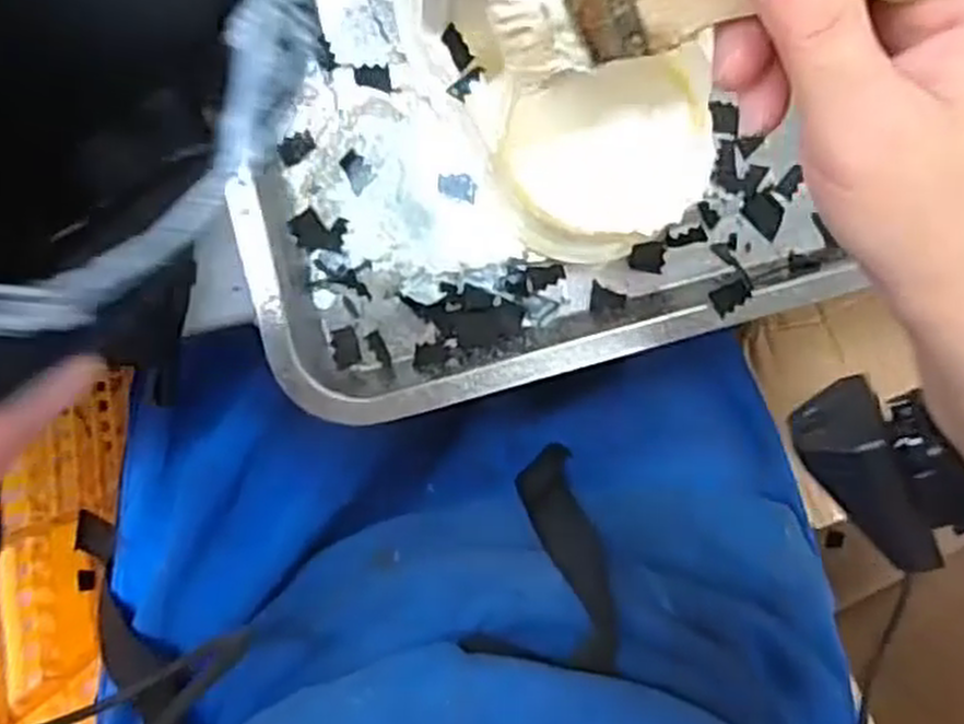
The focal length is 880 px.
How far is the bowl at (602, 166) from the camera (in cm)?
37.4
